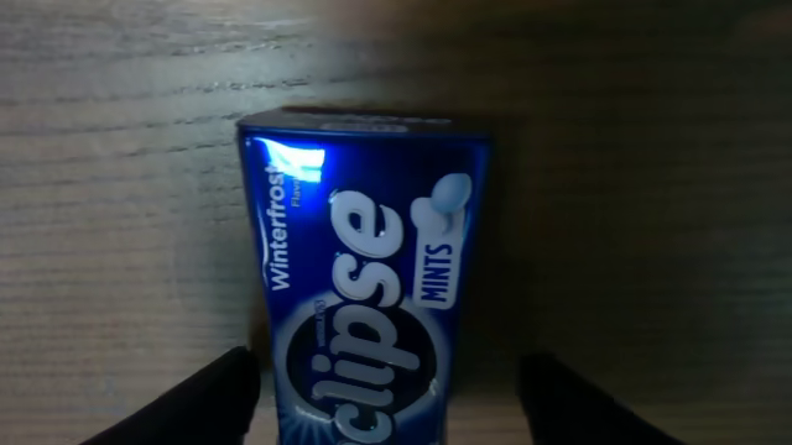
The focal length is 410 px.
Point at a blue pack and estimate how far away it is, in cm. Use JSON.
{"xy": [364, 181], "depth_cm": 6.0}
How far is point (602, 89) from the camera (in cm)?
7.4
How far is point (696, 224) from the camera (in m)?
0.084
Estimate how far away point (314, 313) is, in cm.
6.9
